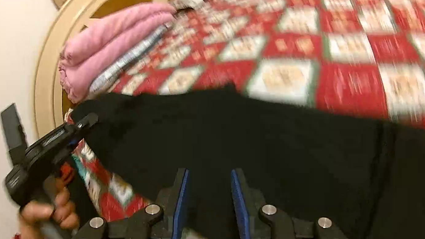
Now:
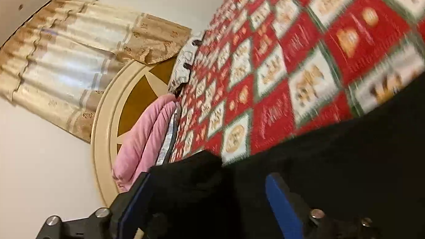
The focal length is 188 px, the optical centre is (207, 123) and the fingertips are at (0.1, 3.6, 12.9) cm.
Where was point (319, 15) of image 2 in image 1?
[420, 48]
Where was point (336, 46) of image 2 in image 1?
out of view
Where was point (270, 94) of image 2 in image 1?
[350, 64]
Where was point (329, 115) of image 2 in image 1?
out of view
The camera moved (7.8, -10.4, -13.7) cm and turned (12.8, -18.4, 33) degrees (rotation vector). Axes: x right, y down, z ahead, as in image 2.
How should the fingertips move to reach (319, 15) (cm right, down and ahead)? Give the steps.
In image 1: (420, 48)
Lens distortion: too large to triangulate
Depth by eye ≈ 20.7 cm
Right of the camera ≈ 16.4 cm
Down from the camera ≈ -15.9 cm
Offset = (right, down, depth) - fingertips = (16.4, -15.9, 20.7) - (0.1, 3.6, 12.9) = (16.3, -19.5, 7.8) cm
Between the fingers? no
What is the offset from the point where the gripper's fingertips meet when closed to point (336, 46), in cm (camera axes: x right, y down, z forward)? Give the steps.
In image 1: out of view, so can't triangulate
Depth by eye ≈ 16.8 cm
Right of the camera ≈ 15.0 cm
Down from the camera ≈ -9.0 cm
Offset = (right, down, depth) - fingertips = (15.0, -9.0, 16.8) - (0.1, 3.6, 12.9) = (14.9, -12.6, 3.9) cm
Between the fingers? no
